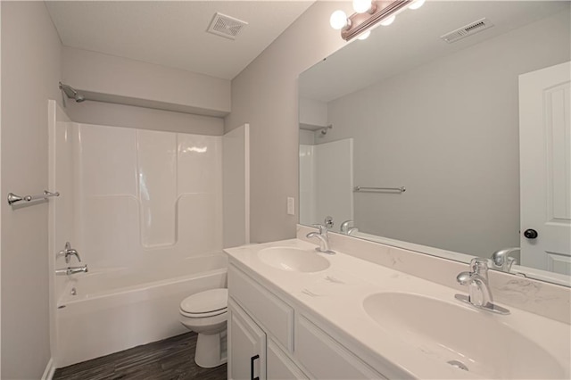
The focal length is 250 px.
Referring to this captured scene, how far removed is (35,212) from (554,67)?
2.40 meters

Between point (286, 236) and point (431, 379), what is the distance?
1438 millimetres

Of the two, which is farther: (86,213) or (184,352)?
(86,213)

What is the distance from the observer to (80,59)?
2090mm

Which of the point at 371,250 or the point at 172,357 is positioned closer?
the point at 371,250

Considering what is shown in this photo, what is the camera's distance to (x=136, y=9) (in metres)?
1.65

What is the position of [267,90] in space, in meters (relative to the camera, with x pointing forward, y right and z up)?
(2.09, -0.15, 0.83)

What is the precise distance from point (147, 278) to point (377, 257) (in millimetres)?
2395

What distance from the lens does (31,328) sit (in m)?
1.37

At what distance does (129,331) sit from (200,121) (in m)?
2.14

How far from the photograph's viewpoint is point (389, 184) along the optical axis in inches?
48.3

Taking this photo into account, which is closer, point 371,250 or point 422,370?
point 422,370

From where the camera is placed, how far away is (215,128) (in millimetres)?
3006

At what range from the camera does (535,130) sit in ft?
2.52

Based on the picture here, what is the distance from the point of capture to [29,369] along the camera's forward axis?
4.41 feet

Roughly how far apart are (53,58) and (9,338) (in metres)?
1.78

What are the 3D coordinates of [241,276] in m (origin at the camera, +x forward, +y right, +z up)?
(1.28, -0.23, -0.45)

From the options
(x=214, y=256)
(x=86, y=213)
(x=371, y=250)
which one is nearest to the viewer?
(x=371, y=250)

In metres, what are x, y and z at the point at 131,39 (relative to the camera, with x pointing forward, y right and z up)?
(1.98, -1.22, 1.19)

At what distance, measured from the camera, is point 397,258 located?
110 centimetres

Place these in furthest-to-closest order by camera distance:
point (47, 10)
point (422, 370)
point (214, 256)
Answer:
point (214, 256) → point (47, 10) → point (422, 370)

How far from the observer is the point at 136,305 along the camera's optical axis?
2004mm

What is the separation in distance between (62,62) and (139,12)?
0.92 metres
